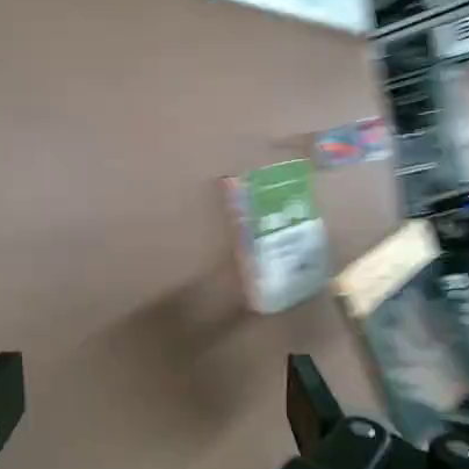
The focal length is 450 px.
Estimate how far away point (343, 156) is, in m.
0.938
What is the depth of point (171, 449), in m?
0.607
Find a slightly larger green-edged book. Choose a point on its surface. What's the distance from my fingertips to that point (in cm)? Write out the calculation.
Where the fingertips would meet: pixel (158, 360), depth ≈ 15.6 cm
Slightly larger green-edged book: pixel (279, 228), depth ≈ 73.7 cm
Ahead = object depth - fingertip depth = 73.7 - 15.6 = 58.1 cm
Right of the fingertips ≈ 16.7 cm
Down from the fingertips ≈ -2.8 cm
Distance = sqrt(ahead^2 + right^2 + down^2) = sqrt(58.1^2 + 16.7^2 + (-2.8)^2) = 60.5 cm
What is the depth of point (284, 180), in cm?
74.9
